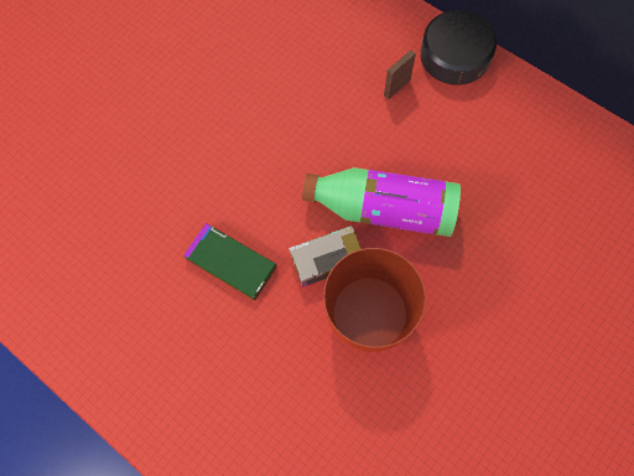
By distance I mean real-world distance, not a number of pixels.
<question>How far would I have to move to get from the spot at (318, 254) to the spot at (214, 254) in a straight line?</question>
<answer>0.112 m.</answer>
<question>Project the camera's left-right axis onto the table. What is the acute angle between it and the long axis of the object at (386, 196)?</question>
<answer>10 deg.</answer>
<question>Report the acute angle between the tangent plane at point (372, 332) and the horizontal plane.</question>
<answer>0 deg.</answer>
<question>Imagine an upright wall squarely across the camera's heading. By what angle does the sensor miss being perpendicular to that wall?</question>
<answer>19 deg.</answer>
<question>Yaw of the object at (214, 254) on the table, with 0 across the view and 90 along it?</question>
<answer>31 deg.</answer>
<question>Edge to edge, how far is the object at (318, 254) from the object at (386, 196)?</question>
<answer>0.006 m.</answer>
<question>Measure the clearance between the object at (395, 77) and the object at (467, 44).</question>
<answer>0.022 m.</answer>
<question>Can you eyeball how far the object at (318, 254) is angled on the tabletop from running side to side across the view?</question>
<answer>20 deg.</answer>
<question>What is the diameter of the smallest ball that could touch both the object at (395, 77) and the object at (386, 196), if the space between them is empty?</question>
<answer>0.110 m.</answer>
